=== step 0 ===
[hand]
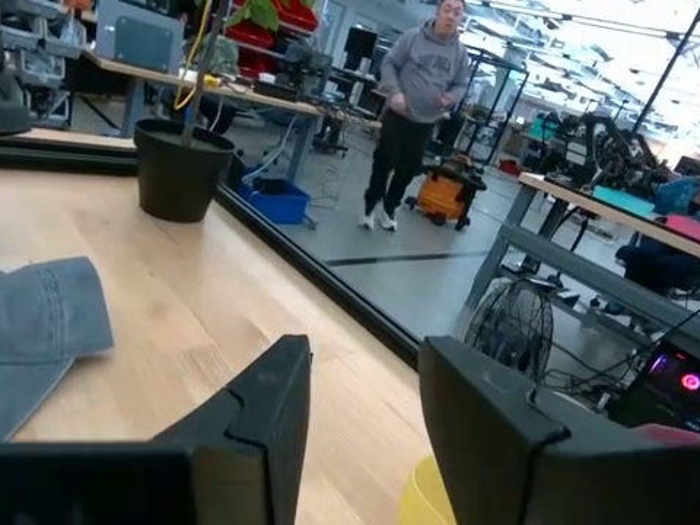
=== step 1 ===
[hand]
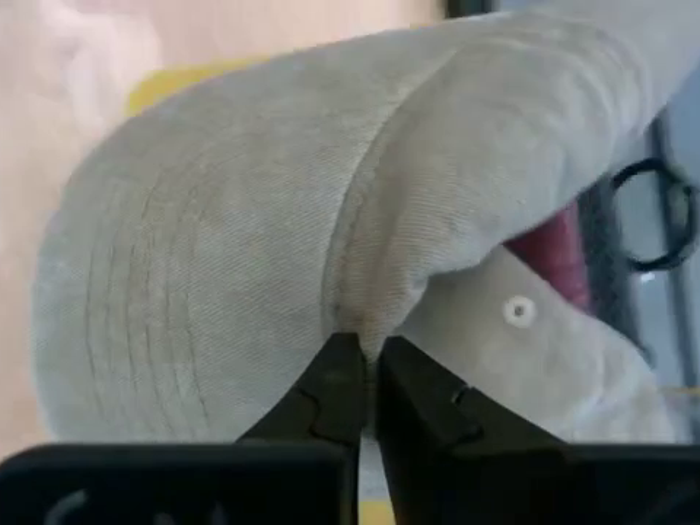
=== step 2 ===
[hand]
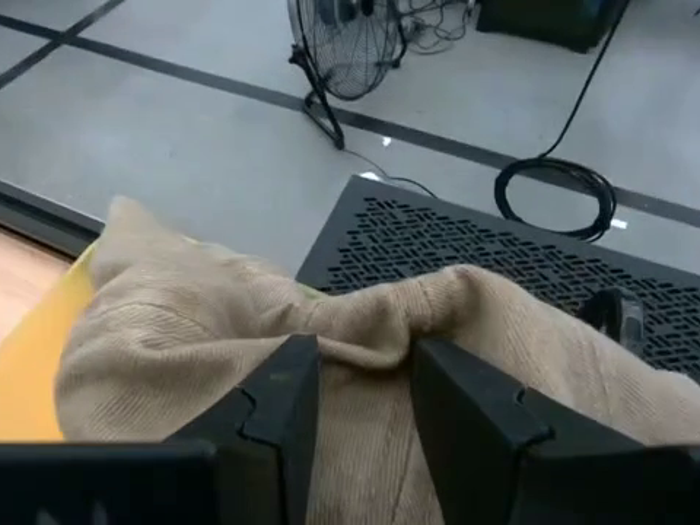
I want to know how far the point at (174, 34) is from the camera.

182.7 cm

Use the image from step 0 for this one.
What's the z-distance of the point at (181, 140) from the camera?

53.7 cm

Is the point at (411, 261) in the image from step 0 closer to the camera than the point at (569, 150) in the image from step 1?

no

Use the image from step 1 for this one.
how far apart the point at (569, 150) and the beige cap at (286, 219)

7.7 cm

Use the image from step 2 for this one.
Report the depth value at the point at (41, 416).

18.2 cm

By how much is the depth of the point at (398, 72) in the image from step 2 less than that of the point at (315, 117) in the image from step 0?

124.8 cm

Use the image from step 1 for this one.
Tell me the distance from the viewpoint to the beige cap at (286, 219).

11.3 cm

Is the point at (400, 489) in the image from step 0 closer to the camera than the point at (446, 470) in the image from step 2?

no

